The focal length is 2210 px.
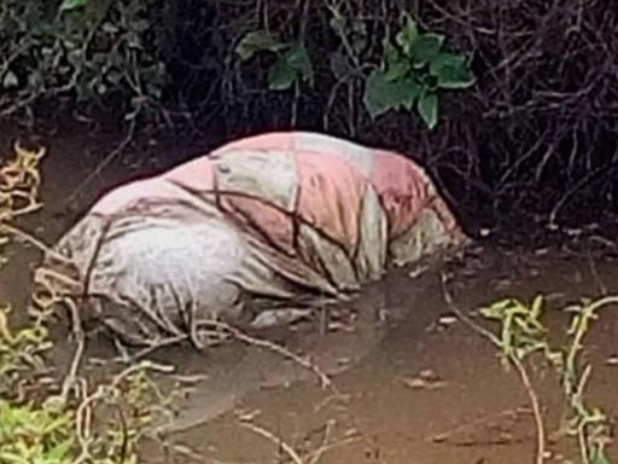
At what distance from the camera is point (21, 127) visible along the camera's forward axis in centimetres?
614

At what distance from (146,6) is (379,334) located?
5.37ft

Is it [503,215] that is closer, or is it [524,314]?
[524,314]

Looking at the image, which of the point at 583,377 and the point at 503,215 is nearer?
the point at 583,377

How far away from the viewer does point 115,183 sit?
5716 mm

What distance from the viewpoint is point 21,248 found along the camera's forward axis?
510cm

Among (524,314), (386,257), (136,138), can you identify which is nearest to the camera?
(524,314)

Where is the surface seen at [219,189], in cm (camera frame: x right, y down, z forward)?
(-20, -10, 498)

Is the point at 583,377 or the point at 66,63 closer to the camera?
the point at 583,377

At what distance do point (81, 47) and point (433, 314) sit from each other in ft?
5.35

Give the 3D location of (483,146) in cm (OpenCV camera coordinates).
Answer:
(44, -22, 563)

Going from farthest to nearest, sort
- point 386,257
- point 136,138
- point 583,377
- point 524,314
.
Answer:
point 136,138 > point 386,257 > point 583,377 > point 524,314

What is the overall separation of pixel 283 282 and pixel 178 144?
1.18 m

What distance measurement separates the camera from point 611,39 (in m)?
5.44

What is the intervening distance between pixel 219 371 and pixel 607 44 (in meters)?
1.51

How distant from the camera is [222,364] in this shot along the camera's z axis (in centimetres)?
453

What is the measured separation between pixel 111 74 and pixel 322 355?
164 centimetres

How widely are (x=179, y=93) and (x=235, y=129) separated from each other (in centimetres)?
28

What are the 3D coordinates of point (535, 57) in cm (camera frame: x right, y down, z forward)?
(56, -43, 549)

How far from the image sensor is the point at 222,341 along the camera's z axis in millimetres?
4643

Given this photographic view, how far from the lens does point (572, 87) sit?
5529 mm

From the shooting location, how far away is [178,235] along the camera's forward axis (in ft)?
15.8

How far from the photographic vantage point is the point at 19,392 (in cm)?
400
